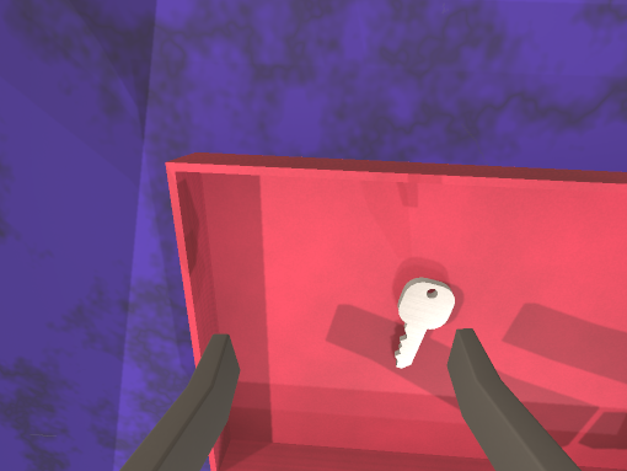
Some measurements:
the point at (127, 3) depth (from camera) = 106 mm
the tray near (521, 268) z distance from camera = 116 mm
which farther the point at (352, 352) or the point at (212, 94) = the point at (352, 352)
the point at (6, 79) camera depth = 119 mm
